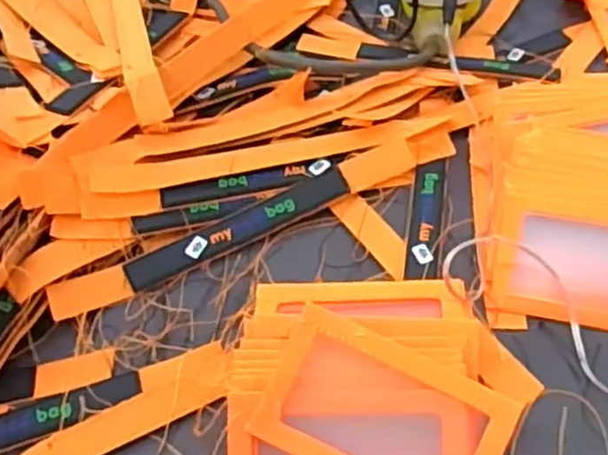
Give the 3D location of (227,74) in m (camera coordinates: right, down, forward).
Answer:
(-0.050, -0.100, 0.465)

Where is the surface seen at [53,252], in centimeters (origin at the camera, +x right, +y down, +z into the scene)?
(-13.7, 1.4, 39.1)

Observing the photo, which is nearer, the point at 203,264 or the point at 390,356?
the point at 390,356

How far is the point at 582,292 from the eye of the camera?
350 millimetres

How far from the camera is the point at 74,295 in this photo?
388mm

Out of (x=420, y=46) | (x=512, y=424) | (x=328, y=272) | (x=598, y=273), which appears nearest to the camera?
(x=512, y=424)

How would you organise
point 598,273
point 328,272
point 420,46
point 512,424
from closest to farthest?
point 512,424 → point 598,273 → point 328,272 → point 420,46

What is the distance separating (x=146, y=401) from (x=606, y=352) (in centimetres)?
23.2

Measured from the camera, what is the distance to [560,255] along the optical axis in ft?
1.172

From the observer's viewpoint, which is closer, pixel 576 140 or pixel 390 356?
pixel 390 356

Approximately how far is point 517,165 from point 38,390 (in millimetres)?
281

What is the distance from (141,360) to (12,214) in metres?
0.107

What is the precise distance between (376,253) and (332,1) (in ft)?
0.741

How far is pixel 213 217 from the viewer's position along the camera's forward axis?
16.25 inches

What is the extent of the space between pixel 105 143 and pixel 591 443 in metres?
0.313

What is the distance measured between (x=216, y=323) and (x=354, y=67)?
0.681 feet

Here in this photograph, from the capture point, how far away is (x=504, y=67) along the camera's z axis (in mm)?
466

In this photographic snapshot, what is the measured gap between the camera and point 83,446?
33.4 centimetres

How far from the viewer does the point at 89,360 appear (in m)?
0.370

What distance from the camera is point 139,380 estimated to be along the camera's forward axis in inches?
14.08

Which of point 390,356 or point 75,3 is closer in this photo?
point 390,356

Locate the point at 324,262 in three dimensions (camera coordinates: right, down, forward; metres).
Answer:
(0.012, 0.020, 0.395)

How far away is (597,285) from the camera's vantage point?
1.147ft
